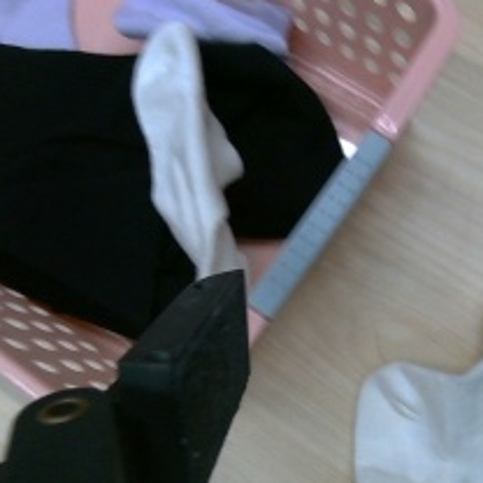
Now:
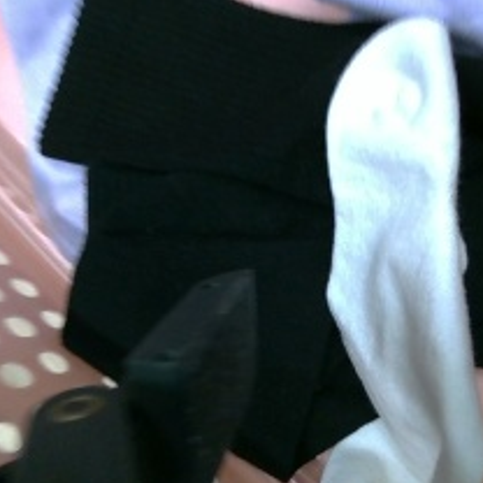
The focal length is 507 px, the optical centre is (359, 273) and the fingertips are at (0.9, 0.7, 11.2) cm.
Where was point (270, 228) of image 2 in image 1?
[110, 166]
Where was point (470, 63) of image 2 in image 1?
[218, 47]
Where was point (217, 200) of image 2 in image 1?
[72, 155]
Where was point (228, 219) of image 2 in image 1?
[81, 164]
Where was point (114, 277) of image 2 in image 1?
[6, 211]
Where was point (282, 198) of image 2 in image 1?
[116, 147]
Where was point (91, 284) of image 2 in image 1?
out of view
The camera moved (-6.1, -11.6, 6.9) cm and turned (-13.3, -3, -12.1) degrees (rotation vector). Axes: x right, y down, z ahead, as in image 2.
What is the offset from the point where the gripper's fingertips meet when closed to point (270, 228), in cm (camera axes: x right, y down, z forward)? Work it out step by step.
Match in image 1: (110, 166)
Lens distortion: small
Corrected for the turn = (110, 166) rotated by (13.3, 3, 12.1) degrees = (163, -13)
Shift in y = -13 − 228 = -241 px
Pixels from centre = -13 − 273 = -286 px
Depth = (focal length × move down − pixels from centre × move ahead) / shift = (507 × (-11.6) − (-286) × 6.9) / (-241) = (-5881.2 − (-1973.4)) / (-241) = -3907.8 / (-241) = 16.2 cm
Right of the camera = (x − centre x) × depth / focal length = (270 − 359) × 16.2 / 507 = -2.8 cm
Down from the camera = (y − centre y) × depth / focal length = (228 − 273) × 16.2 / 507 = -1.4 cm
Offset = (right, down, depth) − fingertips = (-2.8, -1.4, 16.2) − (0.9, 0.7, 11.2) = (-3.7, -2.1, 5.0) cm
Would the fingertips close on that exact spot? no
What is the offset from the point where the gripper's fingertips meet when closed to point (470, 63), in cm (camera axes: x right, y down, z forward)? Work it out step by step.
Match in image 1: (218, 47)
Lens distortion: small
Corrected for the turn = (218, 47) rotated by (13.3, 3, 12.1) degrees = (298, -136)
Shift in y = -136 − 63 = -199 px
Pixels from centre = -136 − 273 = -409 px
Depth = (focal length × move down − pixels from centre × move ahead) / shift = (507 × (-11.6) − (-409) × 6.9) / (-199) = (-5881.2 − (-2822.1)) / (-199) = -3059.1 / (-199) = 15.4 cm
Right of the camera = (x − centre x) × depth / focal length = (470 − 359) × 15.4 / 507 = 3.4 cm
Down from the camera = (y − centre y) × depth / focal length = (63 − 273) × 15.4 / 507 = -6.4 cm
Offset = (right, down, depth) − fingertips = (3.4, -6.4, 15.4) − (0.9, 0.7, 11.2) = (2.5, -7.1, 4.2) cm
Would the fingertips close on that exact spot? no
